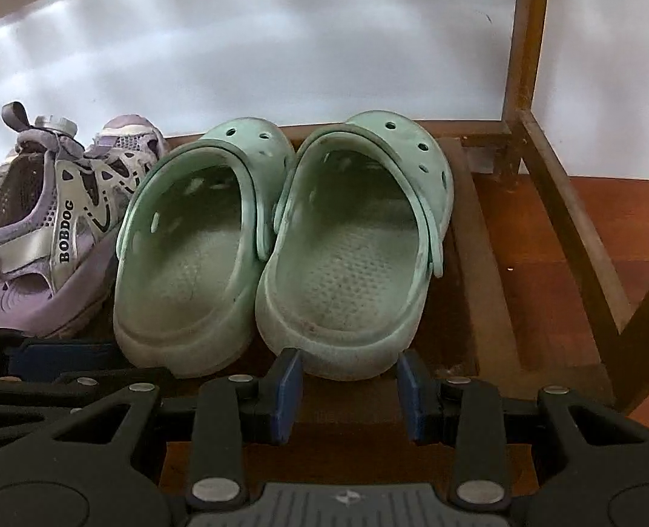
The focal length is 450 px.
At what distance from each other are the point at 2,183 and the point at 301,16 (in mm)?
218

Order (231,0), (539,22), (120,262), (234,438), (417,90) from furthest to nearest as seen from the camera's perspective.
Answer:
(417,90)
(231,0)
(539,22)
(120,262)
(234,438)

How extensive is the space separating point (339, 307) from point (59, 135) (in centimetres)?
18.7

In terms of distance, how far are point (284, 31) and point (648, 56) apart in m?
0.273

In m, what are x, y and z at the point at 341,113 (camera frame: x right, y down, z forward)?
(0.012, -0.111, 0.323)

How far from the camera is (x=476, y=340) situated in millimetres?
192

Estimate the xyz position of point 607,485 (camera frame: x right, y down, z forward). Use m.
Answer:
(0.041, 0.033, 0.051)

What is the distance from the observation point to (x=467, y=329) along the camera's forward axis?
19.8 cm

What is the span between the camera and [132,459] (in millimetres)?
64

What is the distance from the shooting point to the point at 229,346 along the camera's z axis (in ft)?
0.598

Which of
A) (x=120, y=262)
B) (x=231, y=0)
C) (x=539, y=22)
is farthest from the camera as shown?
(x=231, y=0)

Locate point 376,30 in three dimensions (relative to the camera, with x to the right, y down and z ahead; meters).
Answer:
(0.033, -0.156, 0.274)

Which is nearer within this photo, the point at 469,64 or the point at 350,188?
the point at 350,188

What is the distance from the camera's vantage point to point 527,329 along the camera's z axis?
245 millimetres

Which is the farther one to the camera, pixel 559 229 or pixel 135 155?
pixel 135 155

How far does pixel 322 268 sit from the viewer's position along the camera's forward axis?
18.9cm

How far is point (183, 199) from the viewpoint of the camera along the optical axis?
21.6cm

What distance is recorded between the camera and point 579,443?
0.063 m

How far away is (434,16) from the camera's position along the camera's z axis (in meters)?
0.262

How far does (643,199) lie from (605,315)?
0.717 feet

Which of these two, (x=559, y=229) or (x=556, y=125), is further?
(x=556, y=125)

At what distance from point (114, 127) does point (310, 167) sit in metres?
0.182

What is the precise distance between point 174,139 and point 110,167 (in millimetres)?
90
